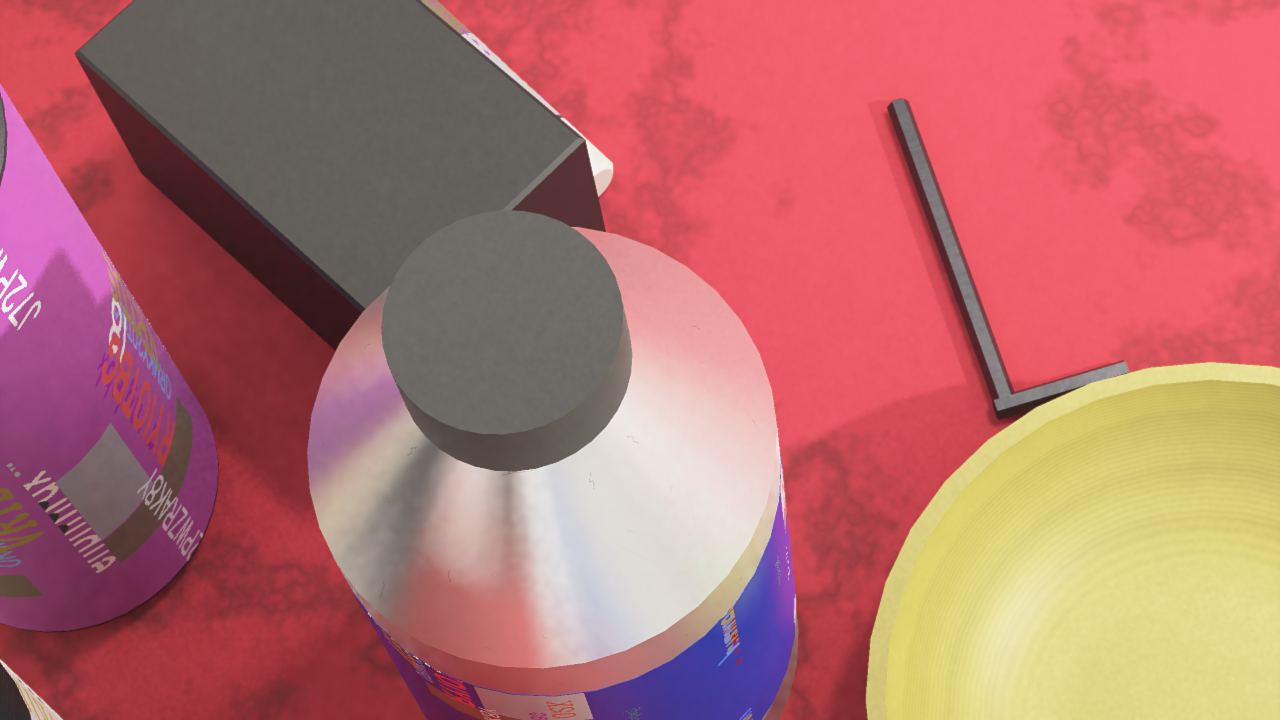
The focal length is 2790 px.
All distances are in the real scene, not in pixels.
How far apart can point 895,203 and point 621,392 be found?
15.5 cm

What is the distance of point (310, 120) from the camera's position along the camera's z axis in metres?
0.457

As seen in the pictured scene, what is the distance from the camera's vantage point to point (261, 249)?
47.0cm

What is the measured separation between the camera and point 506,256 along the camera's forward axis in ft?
1.135

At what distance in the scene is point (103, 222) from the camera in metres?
0.506

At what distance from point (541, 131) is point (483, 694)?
10.7 cm

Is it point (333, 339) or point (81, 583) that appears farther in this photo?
point (333, 339)

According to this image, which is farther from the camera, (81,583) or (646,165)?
(646,165)

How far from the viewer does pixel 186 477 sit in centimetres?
46.0

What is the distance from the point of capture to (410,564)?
1.201 ft

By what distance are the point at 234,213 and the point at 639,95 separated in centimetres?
8.3

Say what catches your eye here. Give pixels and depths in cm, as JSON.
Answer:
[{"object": "hex key", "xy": [968, 288], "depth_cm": 48.3}]

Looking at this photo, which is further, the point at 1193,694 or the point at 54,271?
the point at 1193,694

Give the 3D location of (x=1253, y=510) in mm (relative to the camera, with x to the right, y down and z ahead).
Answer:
(101, 25, 459)

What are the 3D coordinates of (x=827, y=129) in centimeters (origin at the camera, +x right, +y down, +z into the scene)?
(3.4, -4.1, 50.1)

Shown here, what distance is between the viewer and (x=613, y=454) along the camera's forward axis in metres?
0.355

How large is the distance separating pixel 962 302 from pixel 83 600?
157mm

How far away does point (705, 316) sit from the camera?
1.241 feet
